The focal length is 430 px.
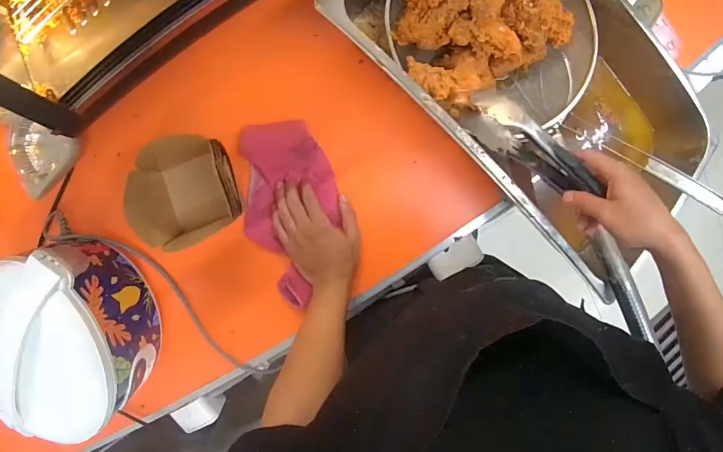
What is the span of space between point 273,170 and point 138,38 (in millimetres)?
256

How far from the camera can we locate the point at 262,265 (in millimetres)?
612

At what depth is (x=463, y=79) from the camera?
1.621 ft

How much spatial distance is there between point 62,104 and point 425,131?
50.9 cm

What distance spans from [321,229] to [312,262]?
4.6 cm

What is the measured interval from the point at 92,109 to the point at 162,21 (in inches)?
6.30

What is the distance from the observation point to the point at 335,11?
0.44 metres

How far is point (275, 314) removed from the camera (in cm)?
62.6

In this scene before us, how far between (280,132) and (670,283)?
50.1cm

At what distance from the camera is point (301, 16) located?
0.57 metres

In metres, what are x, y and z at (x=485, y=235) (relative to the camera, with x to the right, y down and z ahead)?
(0.419, 0.034, 1.425)

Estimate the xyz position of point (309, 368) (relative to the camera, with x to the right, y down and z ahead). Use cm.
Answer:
(-5.5, 15.3, 44.3)

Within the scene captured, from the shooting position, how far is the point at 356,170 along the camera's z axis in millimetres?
632

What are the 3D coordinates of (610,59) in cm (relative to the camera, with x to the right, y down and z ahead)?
(37.9, -24.7, 54.3)

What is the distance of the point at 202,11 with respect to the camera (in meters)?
0.44

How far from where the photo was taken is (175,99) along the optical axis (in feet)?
2.03

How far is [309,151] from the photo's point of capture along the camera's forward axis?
0.58 m
